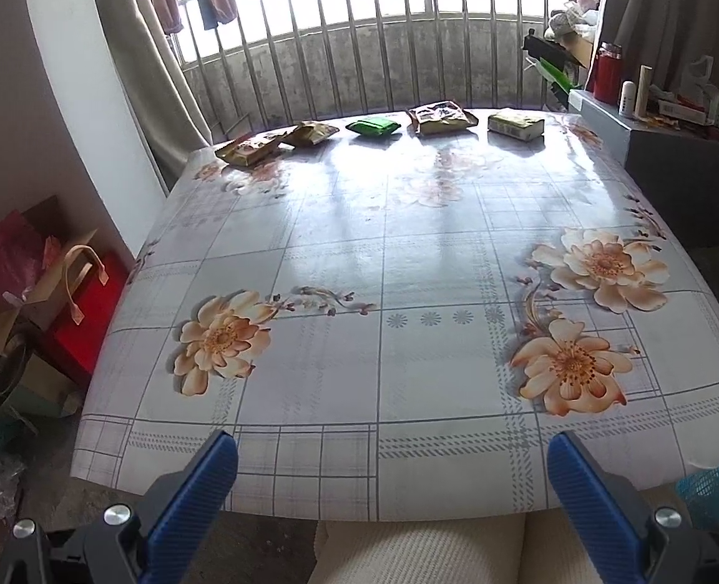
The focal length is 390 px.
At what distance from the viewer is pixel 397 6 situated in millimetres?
1630

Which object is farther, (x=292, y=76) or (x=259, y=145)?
(x=292, y=76)

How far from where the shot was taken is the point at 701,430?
0.169m

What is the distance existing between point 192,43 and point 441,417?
7.955ft

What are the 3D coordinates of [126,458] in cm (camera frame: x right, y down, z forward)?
(-18.5, 12.2, 23.9)

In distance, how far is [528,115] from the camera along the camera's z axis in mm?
505

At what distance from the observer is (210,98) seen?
6.630 feet

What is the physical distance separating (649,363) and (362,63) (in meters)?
2.148

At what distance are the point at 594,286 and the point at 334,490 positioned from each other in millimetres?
259

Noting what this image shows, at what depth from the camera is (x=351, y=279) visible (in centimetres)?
33.6

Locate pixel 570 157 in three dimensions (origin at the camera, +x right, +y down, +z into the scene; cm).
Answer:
(28.4, -19.4, 45.1)

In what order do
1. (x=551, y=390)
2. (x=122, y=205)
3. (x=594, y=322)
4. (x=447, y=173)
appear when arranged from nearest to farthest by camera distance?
(x=551, y=390) → (x=594, y=322) → (x=447, y=173) → (x=122, y=205)

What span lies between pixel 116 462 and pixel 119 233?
0.953m

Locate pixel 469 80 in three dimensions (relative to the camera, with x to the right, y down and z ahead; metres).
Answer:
(0.595, -1.224, 1.891)

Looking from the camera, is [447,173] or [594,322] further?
[447,173]

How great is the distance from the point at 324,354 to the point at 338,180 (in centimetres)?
27.3

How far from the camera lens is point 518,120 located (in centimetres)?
49.7

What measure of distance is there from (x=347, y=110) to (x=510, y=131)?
5.981 ft

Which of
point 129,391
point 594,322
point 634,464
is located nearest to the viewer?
point 634,464

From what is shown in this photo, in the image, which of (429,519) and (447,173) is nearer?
(429,519)

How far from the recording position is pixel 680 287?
25.7 cm

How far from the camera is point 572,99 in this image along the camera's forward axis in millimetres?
968

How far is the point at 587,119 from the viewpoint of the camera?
0.905m
